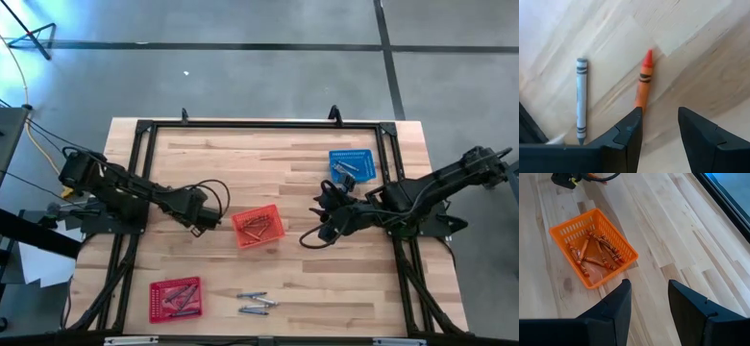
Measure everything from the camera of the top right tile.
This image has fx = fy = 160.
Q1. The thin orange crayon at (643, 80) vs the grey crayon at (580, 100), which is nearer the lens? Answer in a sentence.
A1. Out of the thin orange crayon at (643, 80) and the grey crayon at (580, 100), closest to the camera is the thin orange crayon.

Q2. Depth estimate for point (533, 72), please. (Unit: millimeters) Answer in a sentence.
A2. Point (533, 72) appears at a camera distance of 175mm.

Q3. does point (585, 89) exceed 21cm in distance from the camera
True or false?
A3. false

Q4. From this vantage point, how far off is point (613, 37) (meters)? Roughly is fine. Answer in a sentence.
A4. The estimated depth of point (613, 37) from the camera is 0.12m.

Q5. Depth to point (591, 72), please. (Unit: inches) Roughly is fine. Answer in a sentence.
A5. Point (591, 72) lies at roughly 6in from the camera.

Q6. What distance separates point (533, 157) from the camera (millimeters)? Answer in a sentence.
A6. The camera sees point (533, 157) at a depth of 36mm.

